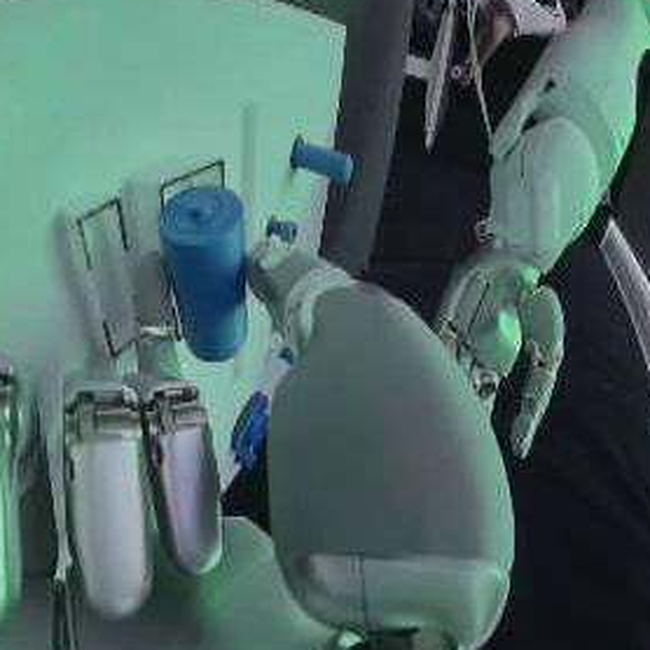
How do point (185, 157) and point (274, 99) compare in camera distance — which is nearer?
point (185, 157)

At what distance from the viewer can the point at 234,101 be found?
0.501 ft

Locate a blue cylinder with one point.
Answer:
[204, 270]

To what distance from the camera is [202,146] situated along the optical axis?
0.141m

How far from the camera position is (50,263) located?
3.30 inches

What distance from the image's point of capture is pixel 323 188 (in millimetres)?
321

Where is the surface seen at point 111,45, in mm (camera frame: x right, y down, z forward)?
(-71, -85, 79)

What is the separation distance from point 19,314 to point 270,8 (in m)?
0.190

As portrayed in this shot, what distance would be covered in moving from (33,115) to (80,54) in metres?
0.025

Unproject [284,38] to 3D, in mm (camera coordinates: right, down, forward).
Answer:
(-16, -151, 177)

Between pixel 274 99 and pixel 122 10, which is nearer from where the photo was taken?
pixel 122 10

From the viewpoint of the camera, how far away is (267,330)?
29.1 centimetres

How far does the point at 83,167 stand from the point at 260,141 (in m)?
0.119

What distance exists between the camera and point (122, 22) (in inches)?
3.14

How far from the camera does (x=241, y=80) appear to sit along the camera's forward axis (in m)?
0.152

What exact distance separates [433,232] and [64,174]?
1670 mm

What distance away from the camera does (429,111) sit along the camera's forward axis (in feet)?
4.322

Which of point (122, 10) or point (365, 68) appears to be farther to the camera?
point (365, 68)
